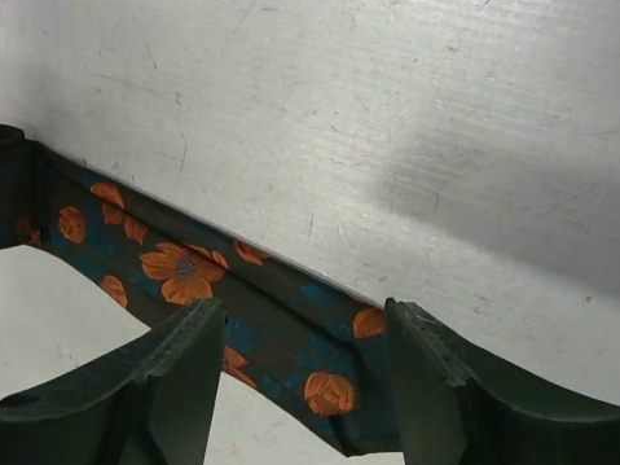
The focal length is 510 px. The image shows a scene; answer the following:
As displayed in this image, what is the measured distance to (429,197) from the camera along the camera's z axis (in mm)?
179

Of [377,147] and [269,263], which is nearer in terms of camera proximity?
[377,147]

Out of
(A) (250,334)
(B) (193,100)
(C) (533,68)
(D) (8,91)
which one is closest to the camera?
(C) (533,68)

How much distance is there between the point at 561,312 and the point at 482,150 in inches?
2.38

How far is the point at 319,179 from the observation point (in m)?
0.198

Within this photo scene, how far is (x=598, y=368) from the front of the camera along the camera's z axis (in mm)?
171

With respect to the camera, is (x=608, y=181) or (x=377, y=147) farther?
(x=377, y=147)

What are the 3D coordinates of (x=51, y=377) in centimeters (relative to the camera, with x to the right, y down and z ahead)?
(-18.7, 10.5, 36.5)

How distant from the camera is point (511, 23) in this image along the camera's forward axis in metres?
0.147

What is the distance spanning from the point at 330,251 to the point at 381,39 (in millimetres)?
84

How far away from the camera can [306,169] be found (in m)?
0.199

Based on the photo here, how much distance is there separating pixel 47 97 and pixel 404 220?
19.6cm

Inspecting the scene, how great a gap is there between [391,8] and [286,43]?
1.62 inches

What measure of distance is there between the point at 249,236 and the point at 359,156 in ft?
0.219

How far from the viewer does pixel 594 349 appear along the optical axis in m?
0.169

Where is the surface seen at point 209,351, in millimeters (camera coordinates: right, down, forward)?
(-25, 30, 128)

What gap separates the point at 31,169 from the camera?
27.4cm

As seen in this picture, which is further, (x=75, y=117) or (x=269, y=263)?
(x=75, y=117)

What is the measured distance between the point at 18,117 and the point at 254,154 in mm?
158

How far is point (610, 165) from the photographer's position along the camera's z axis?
14.8 cm

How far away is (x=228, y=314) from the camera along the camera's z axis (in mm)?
237

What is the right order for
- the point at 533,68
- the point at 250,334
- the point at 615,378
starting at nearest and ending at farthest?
1. the point at 533,68
2. the point at 615,378
3. the point at 250,334

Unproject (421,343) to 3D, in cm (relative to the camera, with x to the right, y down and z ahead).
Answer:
(2.3, 2.3, 10.7)
